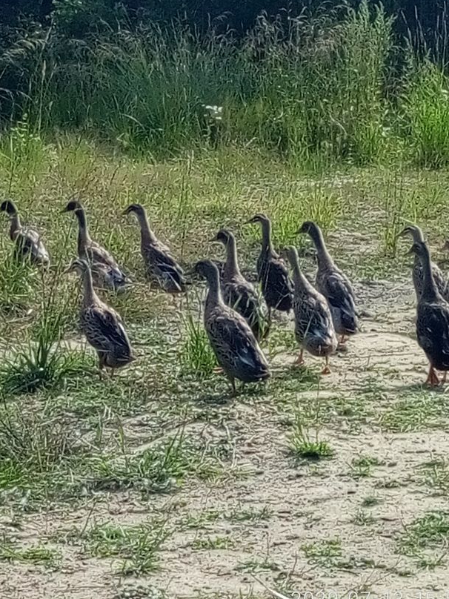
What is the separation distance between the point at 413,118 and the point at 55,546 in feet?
30.5

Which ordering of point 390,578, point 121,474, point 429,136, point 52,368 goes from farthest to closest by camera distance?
1. point 429,136
2. point 52,368
3. point 121,474
4. point 390,578

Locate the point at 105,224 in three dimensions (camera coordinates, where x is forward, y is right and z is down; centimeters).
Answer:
(974, -87, -54)

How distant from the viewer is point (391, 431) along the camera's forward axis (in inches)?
246

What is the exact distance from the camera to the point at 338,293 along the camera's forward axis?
774cm

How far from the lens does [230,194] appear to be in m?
11.3

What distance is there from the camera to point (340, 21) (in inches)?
644

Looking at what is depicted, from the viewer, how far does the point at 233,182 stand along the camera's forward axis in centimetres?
1181

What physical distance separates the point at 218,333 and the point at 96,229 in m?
2.97

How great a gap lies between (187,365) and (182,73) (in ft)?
26.2

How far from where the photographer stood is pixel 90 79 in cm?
1533

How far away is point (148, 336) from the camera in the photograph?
781 centimetres

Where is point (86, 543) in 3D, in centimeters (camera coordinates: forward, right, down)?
(507, -52, 93)

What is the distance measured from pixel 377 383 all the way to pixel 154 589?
255cm

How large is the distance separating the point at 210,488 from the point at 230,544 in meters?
0.55

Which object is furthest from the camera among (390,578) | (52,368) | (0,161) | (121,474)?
(0,161)

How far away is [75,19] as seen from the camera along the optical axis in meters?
17.7

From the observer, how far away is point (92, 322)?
23.5 feet

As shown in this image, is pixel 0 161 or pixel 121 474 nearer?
pixel 121 474

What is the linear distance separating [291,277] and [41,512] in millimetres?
2986

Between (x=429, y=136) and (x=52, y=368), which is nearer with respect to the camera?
(x=52, y=368)

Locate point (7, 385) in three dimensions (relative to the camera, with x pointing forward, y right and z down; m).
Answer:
(6.80, -1.10, 0.44)
